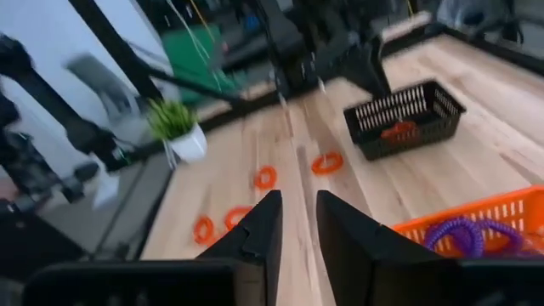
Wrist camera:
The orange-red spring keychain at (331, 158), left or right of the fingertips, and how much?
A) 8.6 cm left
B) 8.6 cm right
B

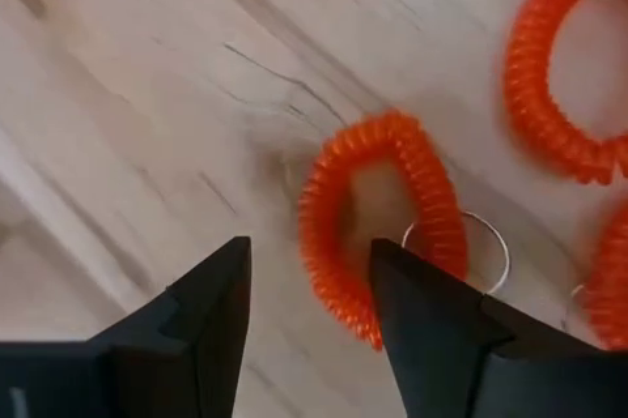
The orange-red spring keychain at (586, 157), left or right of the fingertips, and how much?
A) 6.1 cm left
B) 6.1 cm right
B

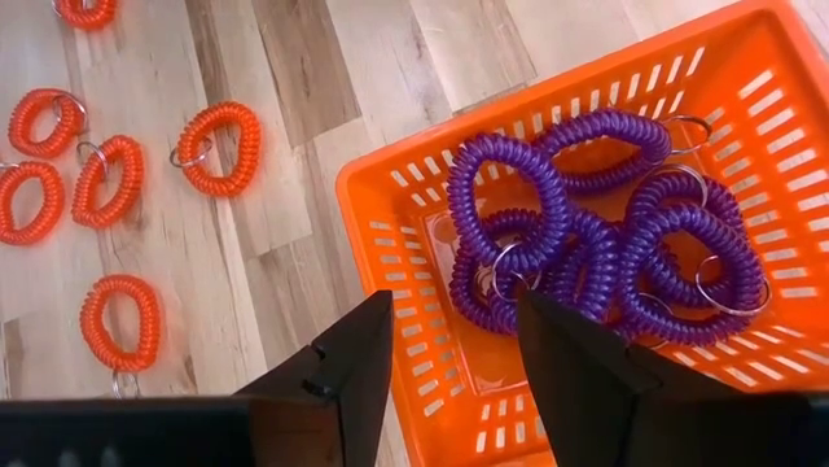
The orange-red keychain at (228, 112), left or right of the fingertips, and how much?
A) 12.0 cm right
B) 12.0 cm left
B

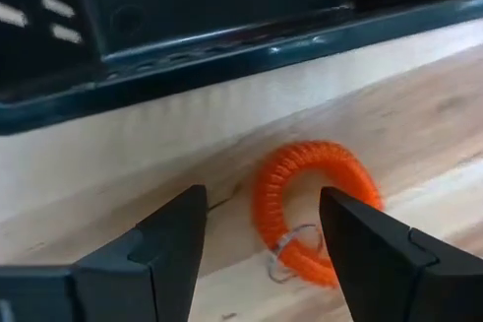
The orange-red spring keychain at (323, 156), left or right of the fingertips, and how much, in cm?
2.0 cm right

